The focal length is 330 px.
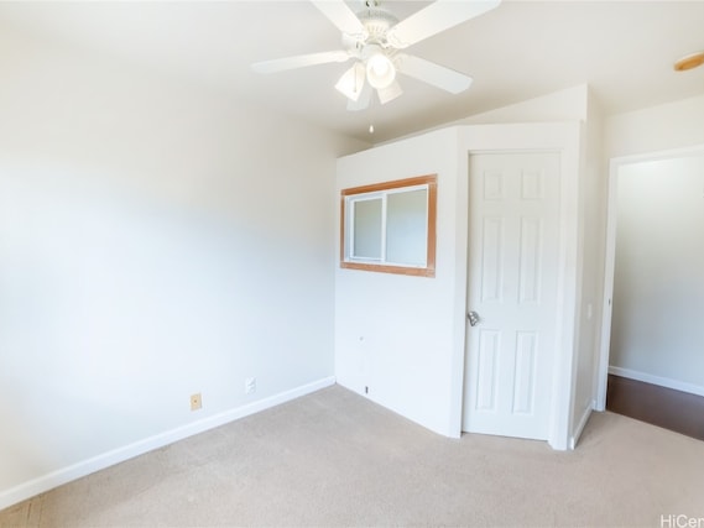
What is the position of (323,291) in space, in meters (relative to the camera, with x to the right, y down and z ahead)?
(-0.28, 0.27, 3.38)

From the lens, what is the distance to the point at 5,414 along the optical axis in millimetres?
1931

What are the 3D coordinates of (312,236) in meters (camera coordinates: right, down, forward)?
(-0.38, -0.26, 3.25)

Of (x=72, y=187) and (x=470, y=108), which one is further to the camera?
(x=470, y=108)

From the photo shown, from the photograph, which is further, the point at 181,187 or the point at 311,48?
the point at 181,187

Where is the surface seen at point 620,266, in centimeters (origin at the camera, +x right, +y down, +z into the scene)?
(304, 3, 365)

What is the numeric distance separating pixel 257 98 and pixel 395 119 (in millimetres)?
1186

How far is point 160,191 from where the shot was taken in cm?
237

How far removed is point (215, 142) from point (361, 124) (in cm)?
132

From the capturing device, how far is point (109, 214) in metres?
2.19

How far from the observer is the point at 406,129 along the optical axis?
328 centimetres

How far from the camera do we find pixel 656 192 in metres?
3.38

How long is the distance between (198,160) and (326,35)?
1309 mm

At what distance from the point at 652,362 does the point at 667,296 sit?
2.40ft

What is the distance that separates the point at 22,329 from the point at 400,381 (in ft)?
8.25

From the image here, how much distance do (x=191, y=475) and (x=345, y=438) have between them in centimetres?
104

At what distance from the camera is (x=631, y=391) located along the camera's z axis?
3243 mm

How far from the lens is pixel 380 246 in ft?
10.0

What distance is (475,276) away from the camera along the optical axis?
245cm

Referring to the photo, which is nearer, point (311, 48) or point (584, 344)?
point (311, 48)

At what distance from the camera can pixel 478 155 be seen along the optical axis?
2.39m
